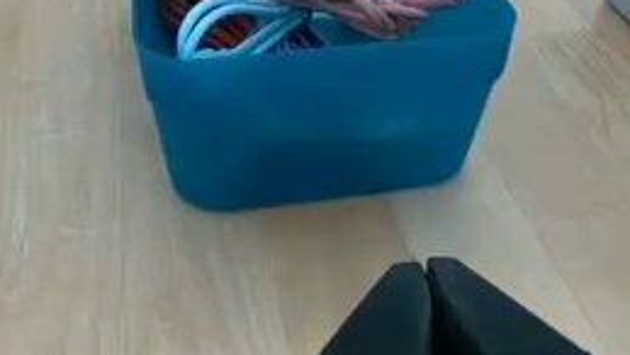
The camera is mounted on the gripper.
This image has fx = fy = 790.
Find the depth of the spot at pixel column 135, row 149. Reply in plain English. Answer: 30.9 centimeters.
Find the depth of the spot at pixel column 558, row 319. Reply in plain English. Answer: 24.7 centimeters.
Find the depth of the spot at pixel column 521, row 69. Reply in plain English. Answer: 36.4 centimeters.
Find the depth of the spot at pixel column 353, row 290. Reply in plain English. Answer: 25.5 centimeters.
Find the depth of the spot at pixel column 429, row 244. Reply in plain English. Answer: 27.2 centimeters.
Find the depth of the spot at pixel column 288, row 66. Reply in plain English. Answer: 24.1 centimeters.
The spot at pixel column 113, row 144 — depth? Reply in plain English. Answer: It's about 31.2 centimeters away.
Determine the distance from the spot at pixel column 429, row 244 to the spot at pixel column 521, row 69. Reply in plain English. Answer: 13.1 centimeters or so.
